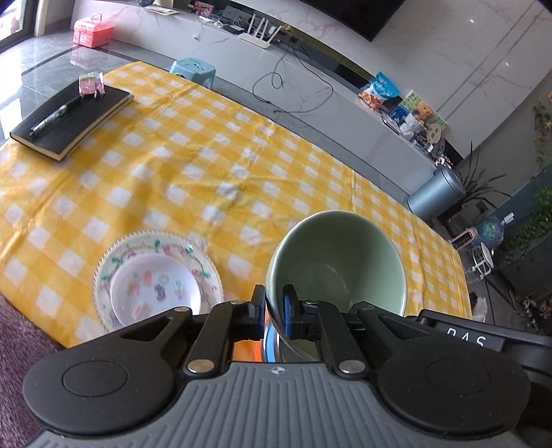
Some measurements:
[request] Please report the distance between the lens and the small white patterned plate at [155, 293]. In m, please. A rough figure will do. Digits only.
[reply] 0.24
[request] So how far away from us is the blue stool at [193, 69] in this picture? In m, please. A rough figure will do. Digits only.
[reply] 1.05
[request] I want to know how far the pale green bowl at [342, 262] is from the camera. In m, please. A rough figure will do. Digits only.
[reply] 0.18
